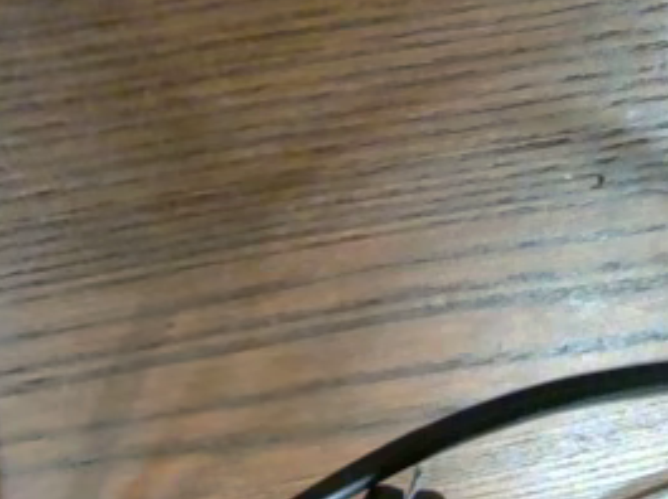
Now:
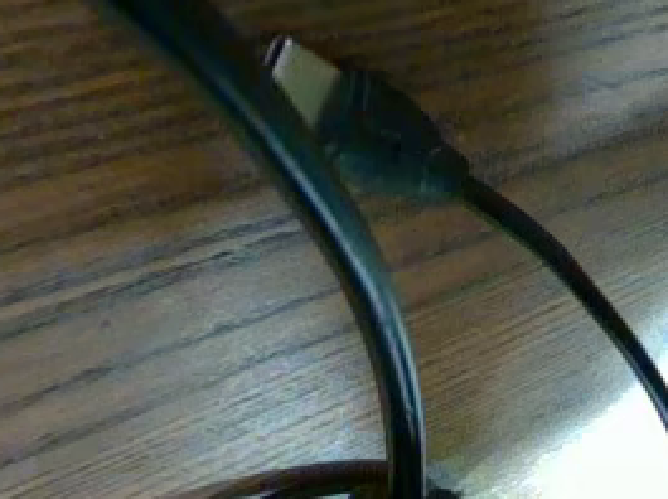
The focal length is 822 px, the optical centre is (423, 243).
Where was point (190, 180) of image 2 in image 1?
out of view
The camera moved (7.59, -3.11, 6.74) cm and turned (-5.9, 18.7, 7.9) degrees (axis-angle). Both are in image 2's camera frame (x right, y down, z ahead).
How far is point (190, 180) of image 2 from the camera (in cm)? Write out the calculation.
Same point in image 1: out of view, so can't triangulate
Depth ≈ 8.1 cm
